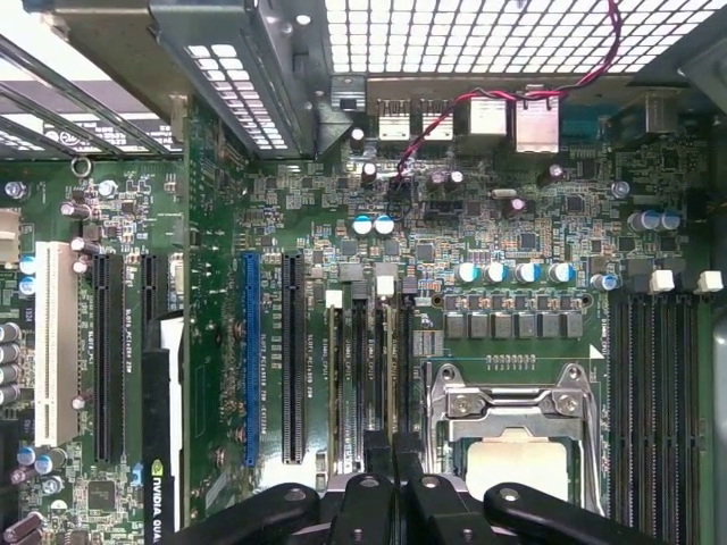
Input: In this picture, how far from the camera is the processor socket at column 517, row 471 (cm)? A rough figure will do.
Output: 19 cm
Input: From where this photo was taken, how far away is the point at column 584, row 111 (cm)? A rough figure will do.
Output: 19 cm
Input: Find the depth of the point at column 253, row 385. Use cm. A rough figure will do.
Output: 20 cm
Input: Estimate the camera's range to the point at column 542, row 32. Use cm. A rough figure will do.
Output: 14 cm
